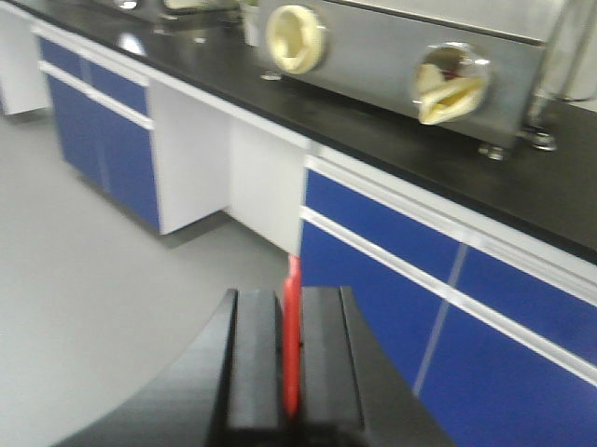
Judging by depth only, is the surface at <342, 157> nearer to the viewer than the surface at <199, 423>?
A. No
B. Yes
A
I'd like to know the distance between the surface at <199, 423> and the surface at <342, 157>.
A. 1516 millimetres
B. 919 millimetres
B
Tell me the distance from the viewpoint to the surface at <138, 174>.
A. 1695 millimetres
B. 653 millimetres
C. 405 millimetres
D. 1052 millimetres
A
